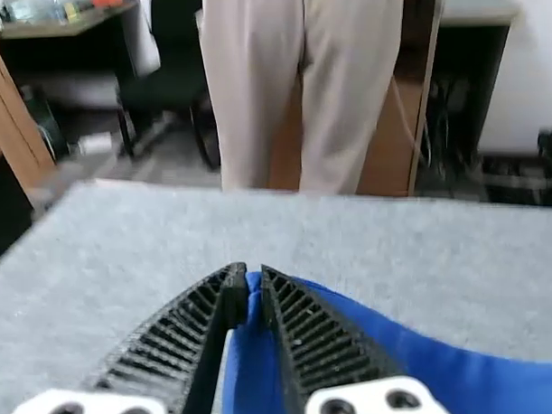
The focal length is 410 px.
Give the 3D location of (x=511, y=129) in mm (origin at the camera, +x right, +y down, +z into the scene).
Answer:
(751, -246, 1332)

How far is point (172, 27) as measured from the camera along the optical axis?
65.57 inches

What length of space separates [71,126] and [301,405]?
2456 mm

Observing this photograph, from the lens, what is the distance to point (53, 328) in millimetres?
467

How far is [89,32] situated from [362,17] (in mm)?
1695

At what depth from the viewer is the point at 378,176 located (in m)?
1.146

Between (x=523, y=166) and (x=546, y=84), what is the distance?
267 mm

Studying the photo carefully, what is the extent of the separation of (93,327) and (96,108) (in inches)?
79.38

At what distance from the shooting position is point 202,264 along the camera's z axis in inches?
19.34

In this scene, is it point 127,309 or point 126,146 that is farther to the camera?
point 126,146

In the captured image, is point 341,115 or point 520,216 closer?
point 520,216

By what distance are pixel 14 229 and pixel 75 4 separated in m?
0.931

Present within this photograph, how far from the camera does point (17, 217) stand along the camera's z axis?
4.488ft

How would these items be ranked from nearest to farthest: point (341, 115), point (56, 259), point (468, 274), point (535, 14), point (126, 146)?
point (468, 274) < point (56, 259) < point (341, 115) < point (535, 14) < point (126, 146)

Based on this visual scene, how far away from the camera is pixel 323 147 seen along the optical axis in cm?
81.5

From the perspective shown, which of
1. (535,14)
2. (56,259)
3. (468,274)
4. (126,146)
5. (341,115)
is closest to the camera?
(468,274)

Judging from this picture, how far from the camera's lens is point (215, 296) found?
0.373 ft

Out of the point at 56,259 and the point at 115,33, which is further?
the point at 115,33

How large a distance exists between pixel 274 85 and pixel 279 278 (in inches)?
25.59

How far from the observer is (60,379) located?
41.8cm

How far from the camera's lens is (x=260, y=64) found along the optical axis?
0.692 m

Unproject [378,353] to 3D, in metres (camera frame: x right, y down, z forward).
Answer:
(0.022, 0.031, 0.089)

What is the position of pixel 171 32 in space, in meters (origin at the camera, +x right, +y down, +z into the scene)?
(-0.432, -0.717, 1.681)
